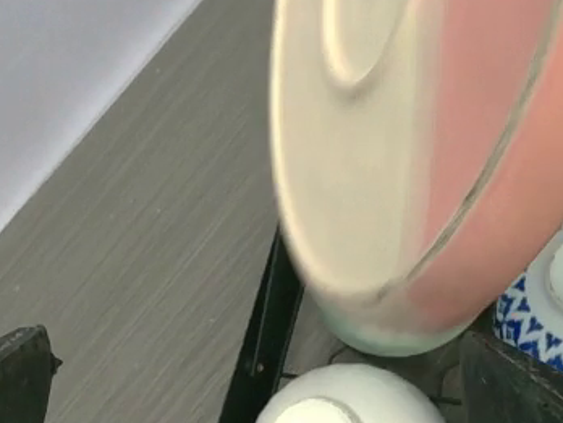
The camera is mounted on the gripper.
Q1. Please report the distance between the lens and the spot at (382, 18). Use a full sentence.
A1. In this image, the depth of the spot at (382, 18) is roughly 20.0 centimetres.

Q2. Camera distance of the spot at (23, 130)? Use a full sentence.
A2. The spot at (23, 130) has a depth from the camera of 66.4 centimetres.

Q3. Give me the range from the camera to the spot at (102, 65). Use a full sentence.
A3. From the lens, the spot at (102, 65) is about 69.1 centimetres away.

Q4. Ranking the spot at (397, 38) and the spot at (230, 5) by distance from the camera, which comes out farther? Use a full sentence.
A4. In terms of distance to the camera, between the spot at (397, 38) and the spot at (230, 5) the larger belongs to the spot at (230, 5).

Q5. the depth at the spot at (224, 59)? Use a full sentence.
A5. The distance from the camera to the spot at (224, 59) comes out to 65.2 centimetres.

